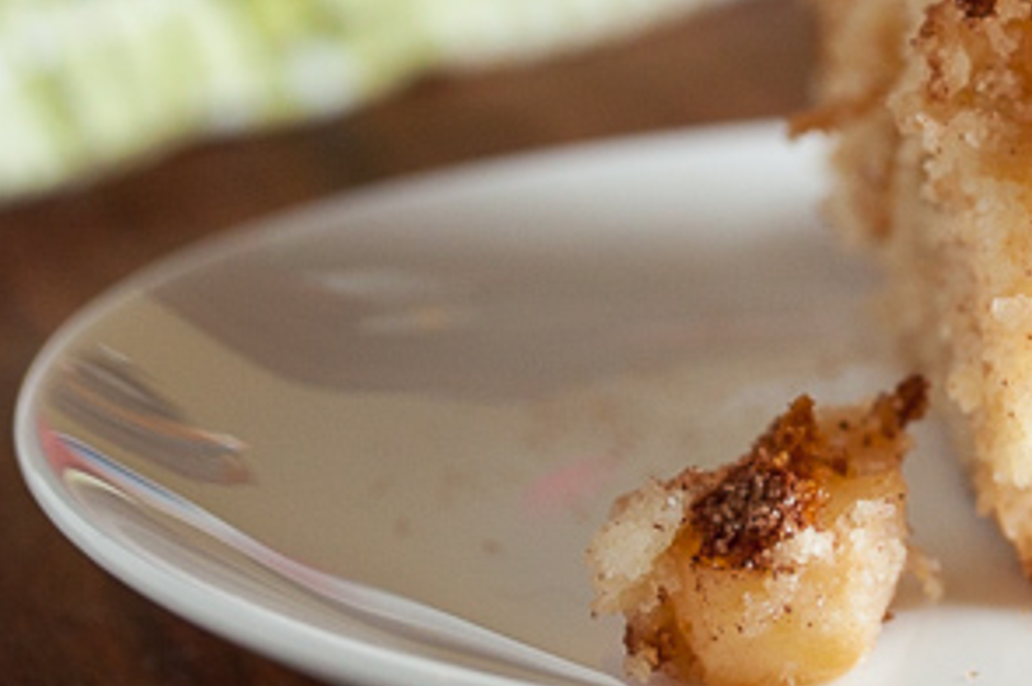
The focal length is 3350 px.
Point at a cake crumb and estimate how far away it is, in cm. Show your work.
Location: (767, 551)
Edges: (624, 649), (925, 407)
Size in pixels = √((925 − 624)² + (649 − 407)²) = 386 px
Physical size ≈ 2.7 cm
Distance from the camera = focal length × physical size / size in pixels = 3350 × 2.7 / 386 = 23.4 cm
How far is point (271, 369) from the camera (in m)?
0.271
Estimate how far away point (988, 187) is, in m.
0.247
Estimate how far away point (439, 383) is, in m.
0.278
